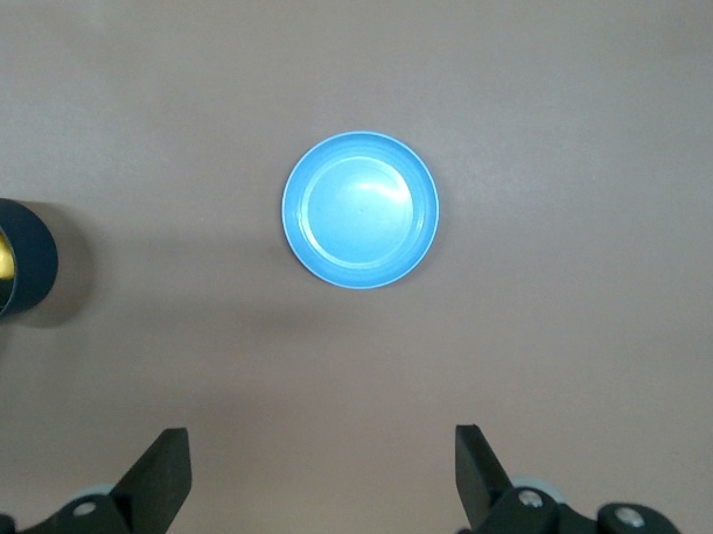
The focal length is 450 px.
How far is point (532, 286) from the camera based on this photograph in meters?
0.601

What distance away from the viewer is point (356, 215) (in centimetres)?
58.6

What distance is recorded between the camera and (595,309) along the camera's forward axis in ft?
1.981

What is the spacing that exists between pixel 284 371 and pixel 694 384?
565 mm

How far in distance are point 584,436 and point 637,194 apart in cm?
33.9

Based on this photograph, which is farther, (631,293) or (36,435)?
(36,435)

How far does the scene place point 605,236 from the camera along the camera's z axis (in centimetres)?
59.0

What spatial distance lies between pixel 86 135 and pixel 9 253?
180 mm

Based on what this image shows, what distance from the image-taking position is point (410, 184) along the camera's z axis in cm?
57.7

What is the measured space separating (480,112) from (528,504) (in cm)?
54.5

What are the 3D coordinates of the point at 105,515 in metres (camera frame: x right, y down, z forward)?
(-0.056, 0.056, 0.100)

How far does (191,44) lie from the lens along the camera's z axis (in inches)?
22.33

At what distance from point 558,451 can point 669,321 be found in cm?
23.4

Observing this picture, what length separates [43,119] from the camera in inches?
22.99

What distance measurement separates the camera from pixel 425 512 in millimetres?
652

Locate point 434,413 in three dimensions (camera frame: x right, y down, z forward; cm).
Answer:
(10.9, 20.5, 63.0)

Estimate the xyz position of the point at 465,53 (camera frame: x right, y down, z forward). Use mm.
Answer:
(135, -267, 561)

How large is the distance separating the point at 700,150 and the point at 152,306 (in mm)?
747

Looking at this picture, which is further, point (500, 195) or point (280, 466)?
point (280, 466)

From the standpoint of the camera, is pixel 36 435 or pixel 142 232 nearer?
pixel 142 232

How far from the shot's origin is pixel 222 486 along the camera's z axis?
65.3 cm
